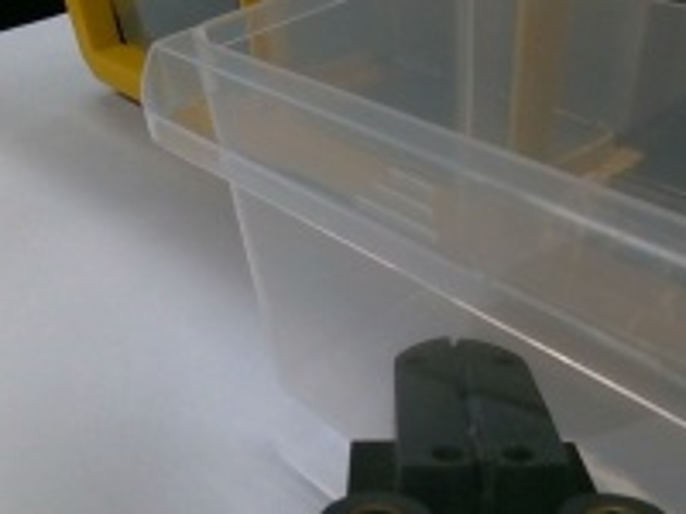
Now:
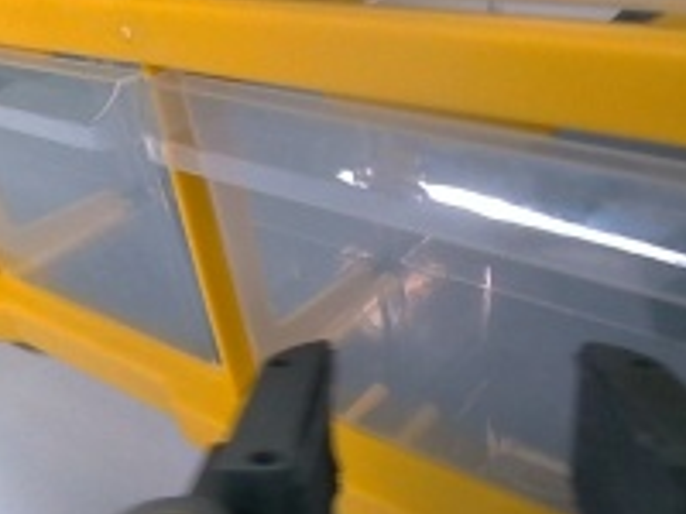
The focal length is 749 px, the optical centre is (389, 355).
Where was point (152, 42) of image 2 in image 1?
out of view
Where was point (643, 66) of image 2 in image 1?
out of view
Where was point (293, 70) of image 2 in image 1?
out of view
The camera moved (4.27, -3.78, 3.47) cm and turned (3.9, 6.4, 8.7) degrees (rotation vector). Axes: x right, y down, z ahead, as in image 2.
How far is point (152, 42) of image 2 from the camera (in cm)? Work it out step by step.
In image 1: out of view, so can't triangulate
Estimated depth ≈ 13.0 cm
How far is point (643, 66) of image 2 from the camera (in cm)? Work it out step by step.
In image 1: out of view, so can't triangulate
Estimated depth ≈ 8.3 cm
